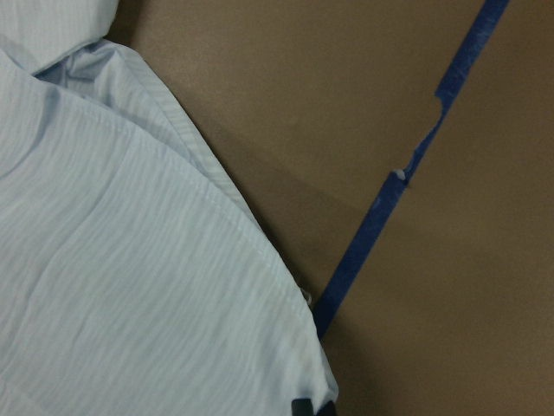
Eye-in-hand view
Prompt: Is the point at x=168, y=320 nearer than 0.3 meters to the camera or not?
Response: yes

Prompt: Tell me the distance from the viewpoint to the point at x=333, y=47. Reply in plain English.
Response: The camera depth at the point at x=333, y=47 is 0.203 meters.

Prompt: does the camera sit more than 0.33 meters from the point at x=31, y=322
Response: no

Prompt: Camera distance of the point at x=181, y=137? Reply in plain English.
Response: From the viewpoint of this photo, the point at x=181, y=137 is 0.209 meters away.

Prompt: How far is the point at x=246, y=51 away from the point at x=168, y=320? Reply in plain English.
Response: From the point at x=246, y=51 to the point at x=168, y=320 it is 0.144 meters.

Prompt: How far away from the viewer does the point at x=273, y=276 sit? Reply in plain English.
Response: The point at x=273, y=276 is at a depth of 0.186 meters.

